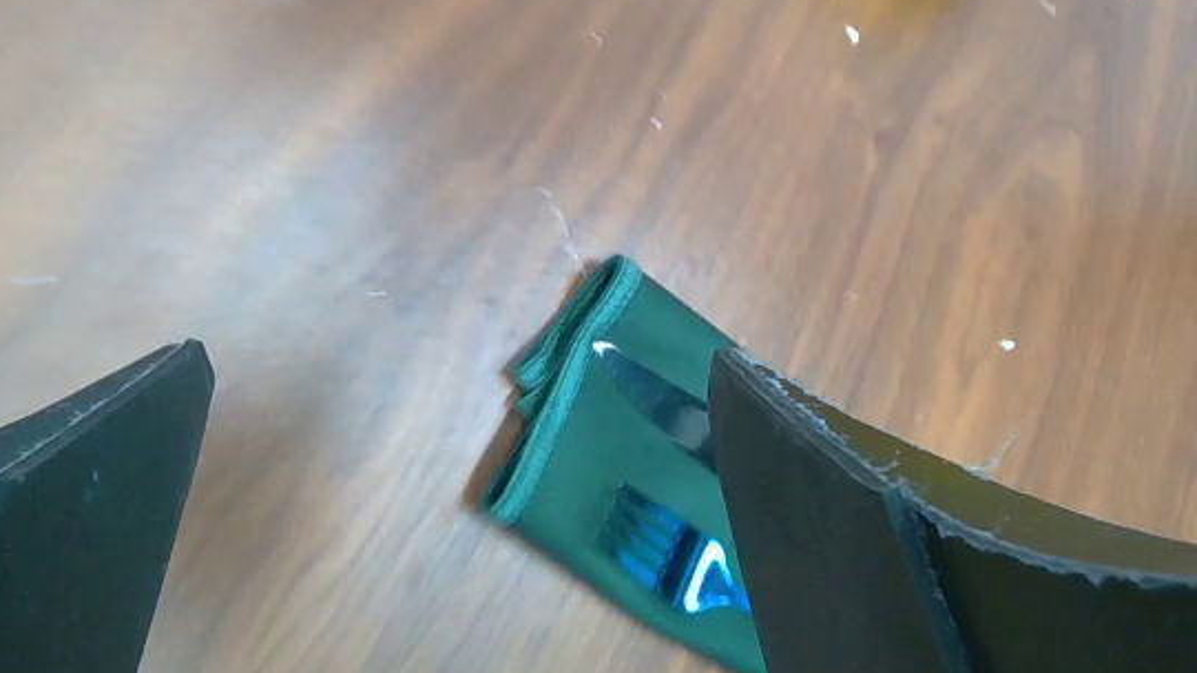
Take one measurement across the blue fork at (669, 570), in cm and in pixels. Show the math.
True span: about 2.3 cm
Endpoints: (655, 593), (697, 530)
Span in the image = sqrt((697 - 655)^2 + (593 - 530)^2) = 76 px
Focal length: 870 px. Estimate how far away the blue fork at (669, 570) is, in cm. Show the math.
Distance from the camera = focal length * true span / span in the image = 870 * 2.3 / 76 = 26.3 cm
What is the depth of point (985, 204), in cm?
35.9
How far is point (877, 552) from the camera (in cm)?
8.4
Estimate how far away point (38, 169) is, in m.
0.239
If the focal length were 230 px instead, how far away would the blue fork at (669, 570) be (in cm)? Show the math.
Distance from the camera = focal length * true span / span in the image = 230 * 2.3 / 76 = 7.0 cm
